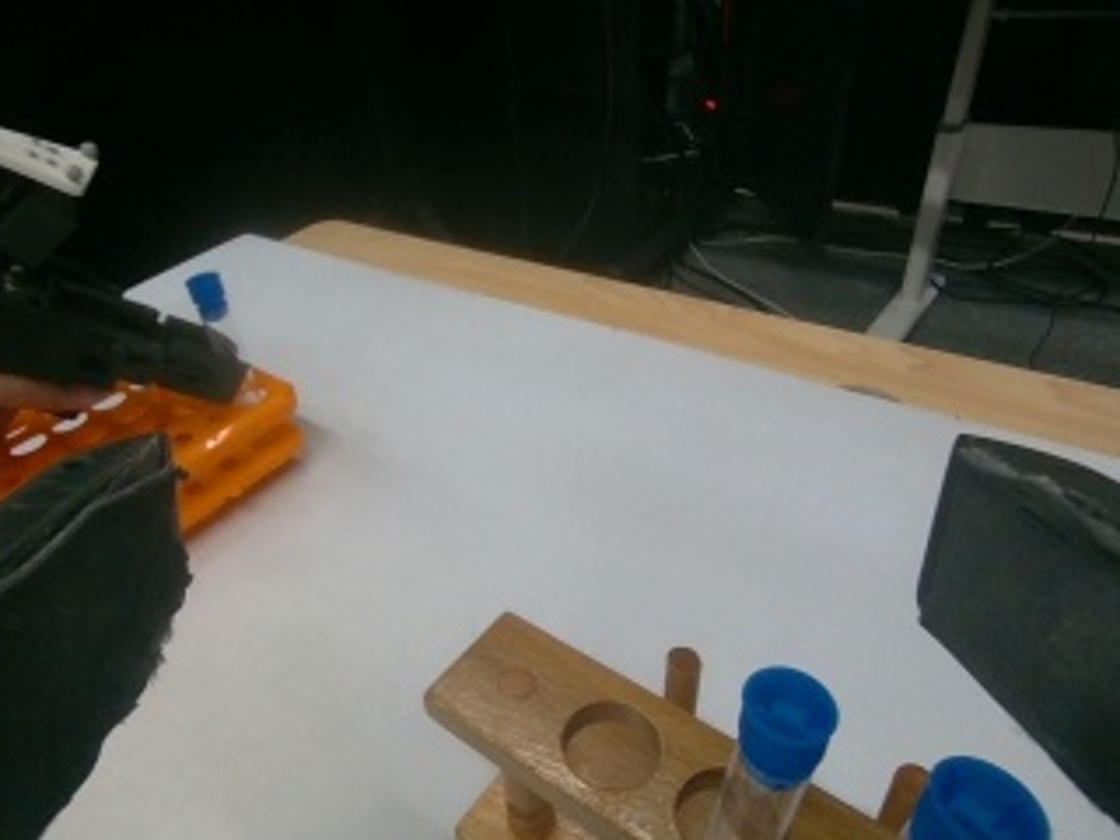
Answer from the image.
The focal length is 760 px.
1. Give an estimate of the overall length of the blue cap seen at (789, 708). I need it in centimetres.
1.9 cm or so.
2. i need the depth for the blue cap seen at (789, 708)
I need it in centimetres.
13.7 cm from the camera.
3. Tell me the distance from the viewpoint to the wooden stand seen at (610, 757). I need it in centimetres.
Roughly 17.9 cm.
